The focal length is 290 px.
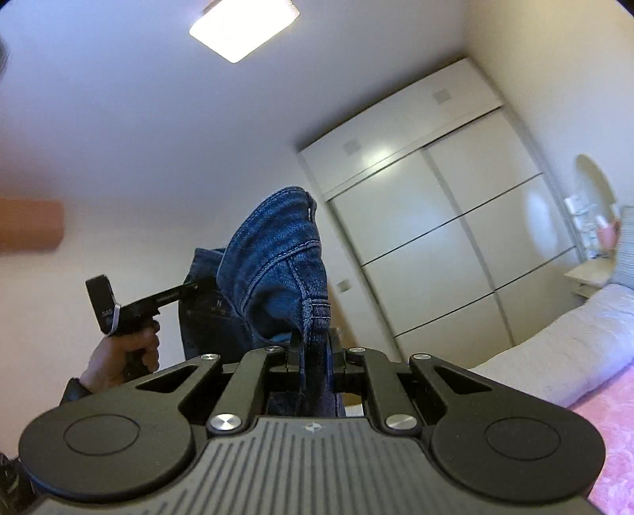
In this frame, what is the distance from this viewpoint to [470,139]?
2025mm

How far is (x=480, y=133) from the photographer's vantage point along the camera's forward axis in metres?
1.975

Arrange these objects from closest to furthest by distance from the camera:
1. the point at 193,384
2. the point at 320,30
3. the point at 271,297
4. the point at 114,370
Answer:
the point at 193,384 → the point at 271,297 → the point at 114,370 → the point at 320,30

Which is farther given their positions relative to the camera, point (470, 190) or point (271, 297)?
point (470, 190)

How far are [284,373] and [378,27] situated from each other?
2395 millimetres

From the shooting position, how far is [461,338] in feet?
7.131

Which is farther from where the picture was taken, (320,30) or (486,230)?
(486,230)

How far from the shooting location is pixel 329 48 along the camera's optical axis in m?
1.694

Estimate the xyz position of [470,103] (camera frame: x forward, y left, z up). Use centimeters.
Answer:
(195.9, -136.2, 143.0)

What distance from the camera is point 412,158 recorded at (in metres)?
2.262

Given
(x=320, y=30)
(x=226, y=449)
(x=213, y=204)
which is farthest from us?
(x=213, y=204)

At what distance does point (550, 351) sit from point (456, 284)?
4.275 ft

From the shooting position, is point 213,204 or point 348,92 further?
point 213,204

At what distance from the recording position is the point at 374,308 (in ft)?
8.263

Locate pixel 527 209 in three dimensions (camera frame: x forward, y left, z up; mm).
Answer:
(1872, -1738, 493)

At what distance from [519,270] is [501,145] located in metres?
1.037

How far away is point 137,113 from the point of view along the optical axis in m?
1.561

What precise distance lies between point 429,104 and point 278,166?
1.522 meters

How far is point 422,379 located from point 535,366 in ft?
4.170

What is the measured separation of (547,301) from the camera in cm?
182.3

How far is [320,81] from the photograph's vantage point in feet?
6.589

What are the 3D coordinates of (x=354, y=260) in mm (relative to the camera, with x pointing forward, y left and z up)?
(2564, -368, 90)

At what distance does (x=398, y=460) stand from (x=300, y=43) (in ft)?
7.282
